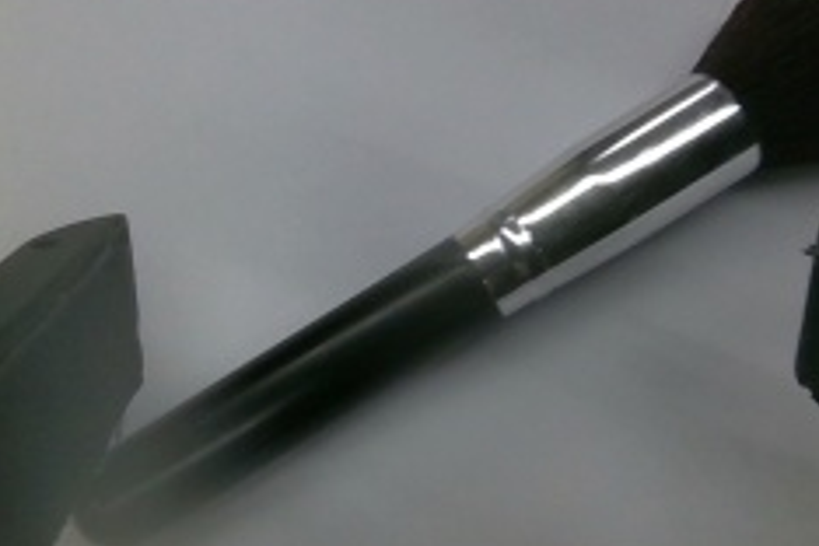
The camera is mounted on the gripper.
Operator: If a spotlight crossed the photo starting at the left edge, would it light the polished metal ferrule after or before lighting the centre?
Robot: After.
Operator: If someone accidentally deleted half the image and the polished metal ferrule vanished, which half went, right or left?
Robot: Right.
